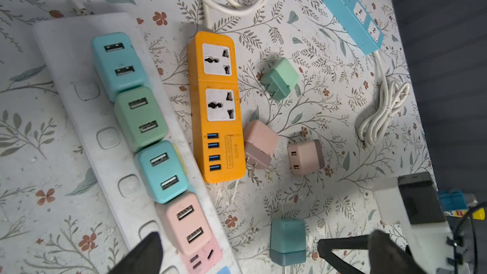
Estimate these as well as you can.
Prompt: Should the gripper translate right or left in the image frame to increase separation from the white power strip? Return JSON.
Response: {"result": "right"}

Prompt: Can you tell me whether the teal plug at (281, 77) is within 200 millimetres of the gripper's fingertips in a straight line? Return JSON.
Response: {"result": false}

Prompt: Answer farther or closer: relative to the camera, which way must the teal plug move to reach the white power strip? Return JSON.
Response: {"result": "closer"}

